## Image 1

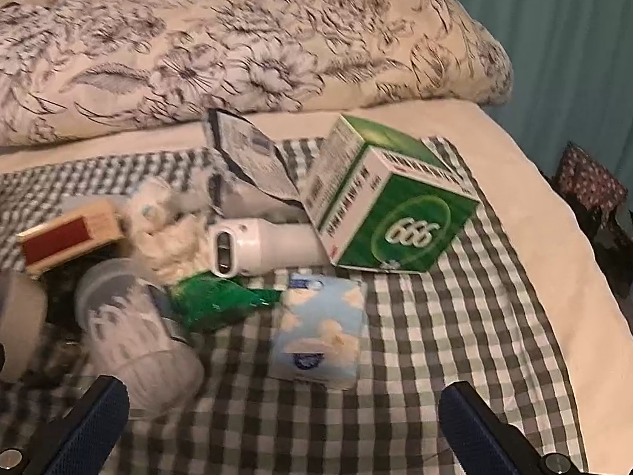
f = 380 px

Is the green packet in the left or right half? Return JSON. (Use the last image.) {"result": "left"}
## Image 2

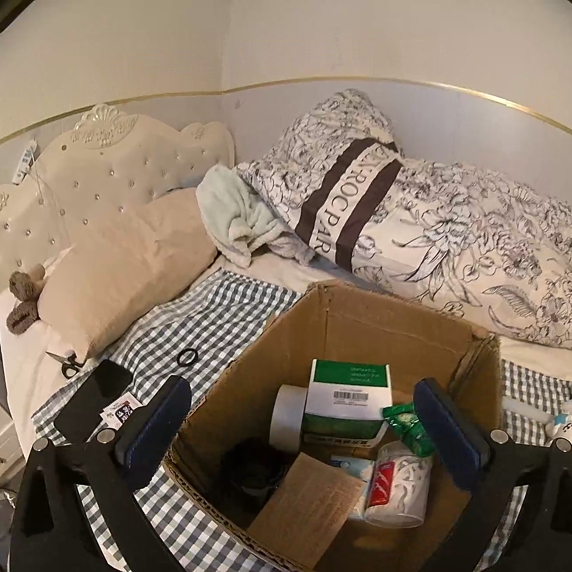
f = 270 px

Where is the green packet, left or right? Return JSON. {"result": "right"}
